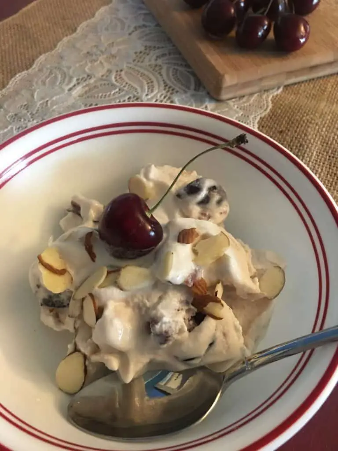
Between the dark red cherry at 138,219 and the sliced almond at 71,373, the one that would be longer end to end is the dark red cherry.
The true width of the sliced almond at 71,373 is 1 cm.
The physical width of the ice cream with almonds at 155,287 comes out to 10 cm.
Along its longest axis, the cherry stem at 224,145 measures 5 cm.
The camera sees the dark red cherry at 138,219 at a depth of 28 cm.
